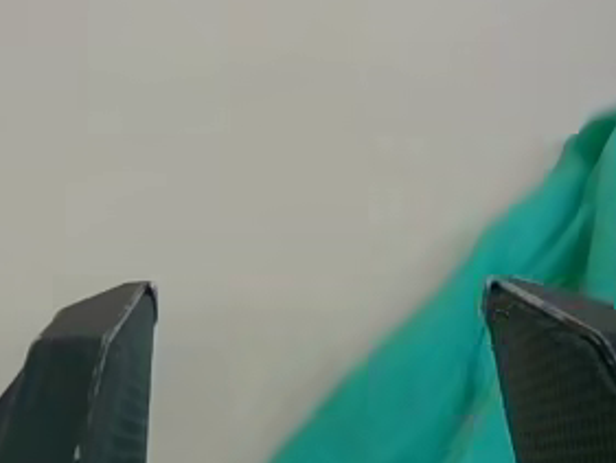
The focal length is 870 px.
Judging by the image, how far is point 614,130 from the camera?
251 mm

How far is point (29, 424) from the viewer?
66 millimetres

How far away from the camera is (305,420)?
19.5 cm

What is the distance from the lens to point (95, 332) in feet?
0.247

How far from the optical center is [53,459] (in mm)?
63

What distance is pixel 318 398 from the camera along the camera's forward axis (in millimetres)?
209

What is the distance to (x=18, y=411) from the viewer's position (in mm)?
67
